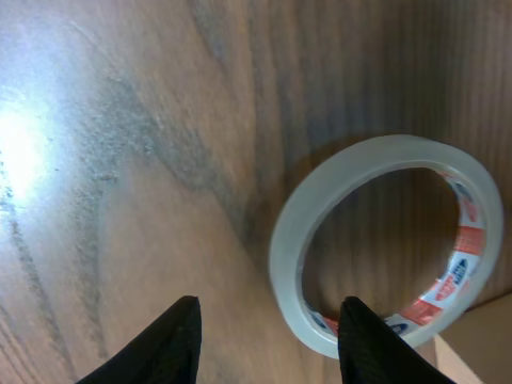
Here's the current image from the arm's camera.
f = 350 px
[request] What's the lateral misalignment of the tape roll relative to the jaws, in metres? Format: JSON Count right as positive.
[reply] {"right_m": 0.041}
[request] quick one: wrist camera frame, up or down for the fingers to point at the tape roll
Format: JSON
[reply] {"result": "up"}
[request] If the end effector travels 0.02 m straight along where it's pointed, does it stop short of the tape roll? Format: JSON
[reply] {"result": true}
